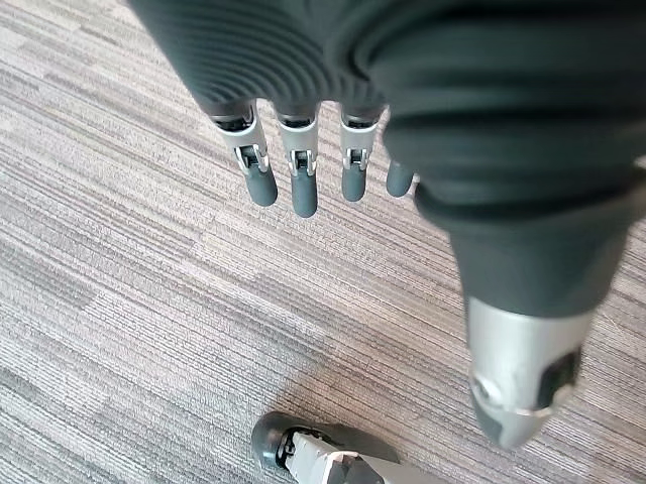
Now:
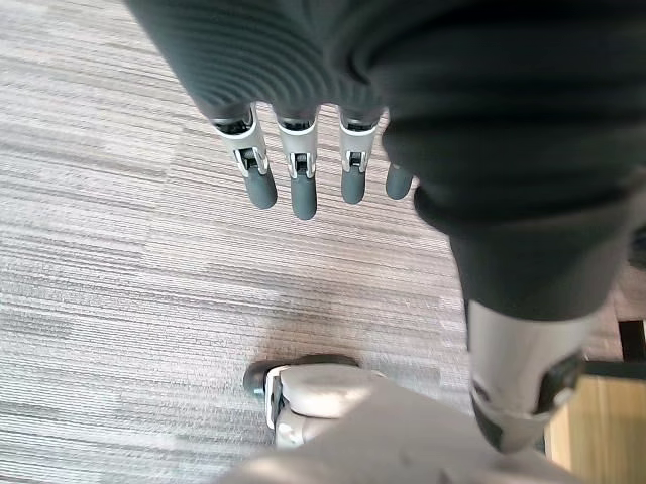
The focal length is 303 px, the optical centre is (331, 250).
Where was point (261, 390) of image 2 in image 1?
[272, 455]
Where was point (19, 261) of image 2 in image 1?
[72, 212]
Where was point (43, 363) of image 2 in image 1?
[46, 329]
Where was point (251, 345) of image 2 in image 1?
[276, 386]
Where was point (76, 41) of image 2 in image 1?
hidden
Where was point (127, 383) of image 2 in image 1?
[123, 385]
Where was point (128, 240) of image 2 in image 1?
[186, 224]
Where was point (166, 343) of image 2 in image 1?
[182, 350]
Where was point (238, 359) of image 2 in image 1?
[255, 399]
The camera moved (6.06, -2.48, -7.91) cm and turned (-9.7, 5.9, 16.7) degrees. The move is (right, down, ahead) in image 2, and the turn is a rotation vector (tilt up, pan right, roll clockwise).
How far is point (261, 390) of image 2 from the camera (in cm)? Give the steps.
Match in image 1: (272, 455)
Lens distortion: small
Without the rotation = (272, 455) rotated by (9.7, -5.9, -16.7) degrees = (297, 402)
Parallax in x = 297 - 261 = 36 px
Pixels from centre = 297 - 331 = -34 px
Depth = (focal length * move right - pixels from centre * move ahead) / parallax = (303 * 6.06 - (-34) * (-7.91)) / 36 = (1836.18 - 268.94) / 36 = 1567.24 / 36 = 43.5 cm
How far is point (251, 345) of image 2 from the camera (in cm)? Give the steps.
Match in image 1: (276, 386)
Lens distortion: small
Without the rotation = (276, 386) rotated by (9.7, -5.9, -16.7) degrees = (281, 344)
Parallax in x = 281 - 251 = 30 px
Pixels from centre = 281 - 331 = -50 px
Depth = (focal length * move right - pixels from centre * move ahead) / parallax = (303 * 6.06 - (-50) * (-7.91)) / 30 = (1836.18 - 395.5) / 30 = 1440.68 / 30 = 48.0 cm
